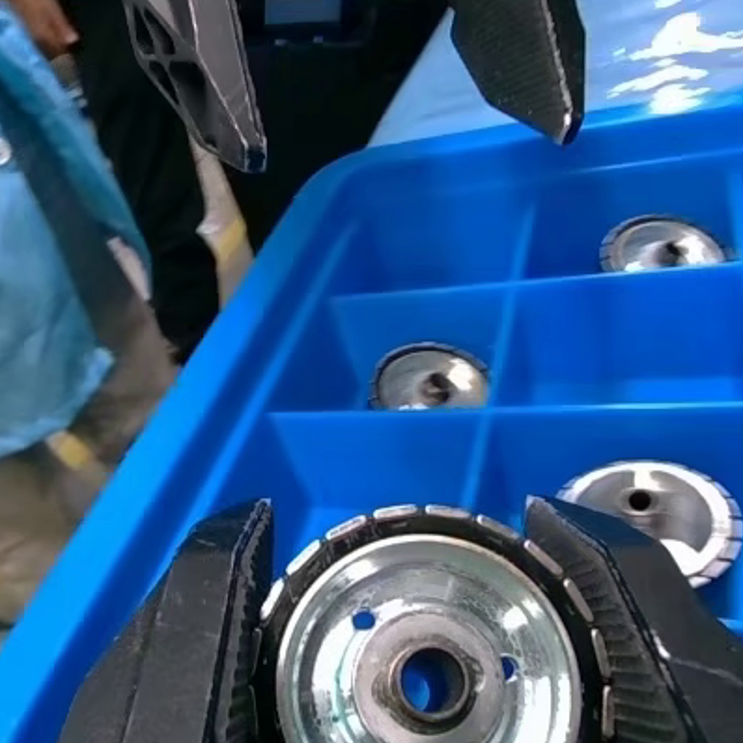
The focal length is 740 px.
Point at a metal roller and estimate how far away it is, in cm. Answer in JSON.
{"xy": [672, 503], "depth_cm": 14.3}
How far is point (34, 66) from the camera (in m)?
0.692
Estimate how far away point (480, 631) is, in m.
0.077
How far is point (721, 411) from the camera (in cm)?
14.5
